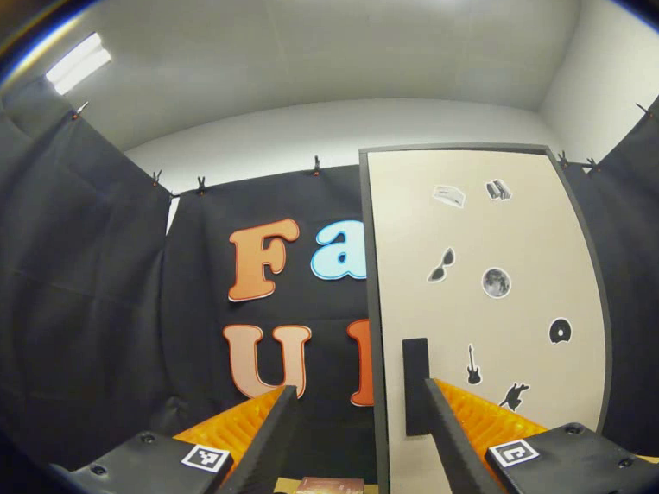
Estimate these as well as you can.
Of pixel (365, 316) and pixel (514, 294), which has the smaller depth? Pixel (514, 294)
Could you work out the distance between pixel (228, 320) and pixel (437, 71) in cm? About 231.1 cm
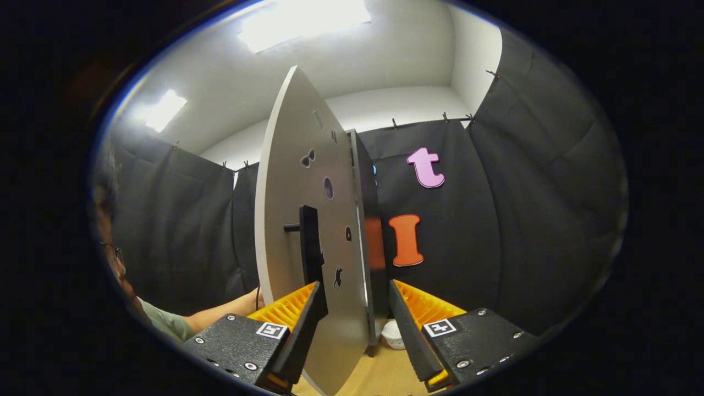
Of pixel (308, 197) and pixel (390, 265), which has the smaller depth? Pixel (308, 197)
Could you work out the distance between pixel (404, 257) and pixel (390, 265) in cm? About 7.9 cm
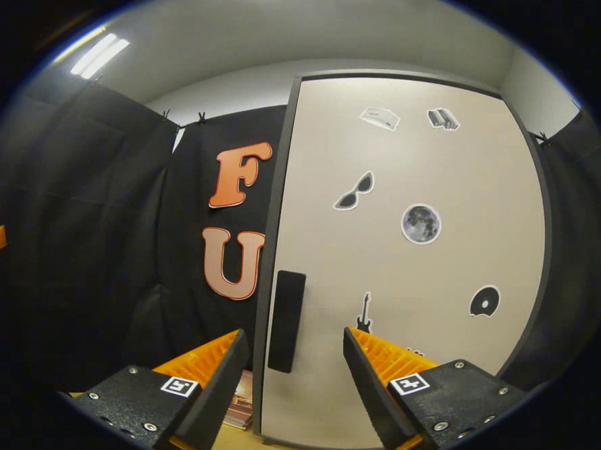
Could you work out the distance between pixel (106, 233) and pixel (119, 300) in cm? About 34.9 cm
